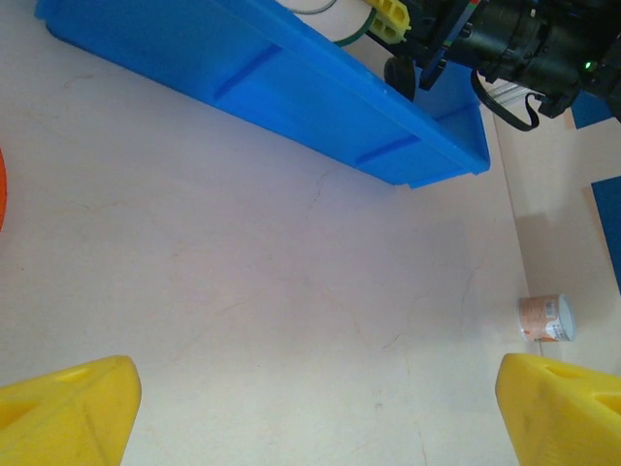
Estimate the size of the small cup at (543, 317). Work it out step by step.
Real size ≈ 8.9 cm
Endpoints: (519, 317), (573, 317)
Apparent size = 573 - 519 = 54 px
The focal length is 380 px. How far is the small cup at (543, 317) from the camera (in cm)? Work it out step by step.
Distance from the camera = focal length × real size / apparent size = 380 × 8.9 / 54 = 62.6 cm
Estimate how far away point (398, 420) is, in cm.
33.1
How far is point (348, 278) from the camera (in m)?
0.327
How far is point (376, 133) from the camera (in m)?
0.297
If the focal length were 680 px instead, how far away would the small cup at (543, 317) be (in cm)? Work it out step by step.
Distance from the camera = focal length × real size / apparent size = 680 × 8.9 / 54 = 112.1 cm
